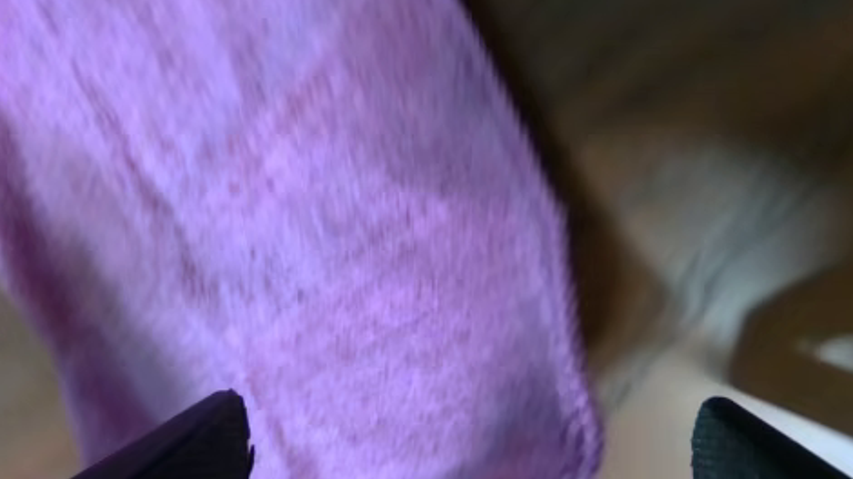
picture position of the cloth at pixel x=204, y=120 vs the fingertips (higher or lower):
Higher.
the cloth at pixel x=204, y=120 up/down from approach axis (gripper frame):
Up: 1.2 inches.
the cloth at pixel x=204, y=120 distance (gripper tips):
4.8 inches.
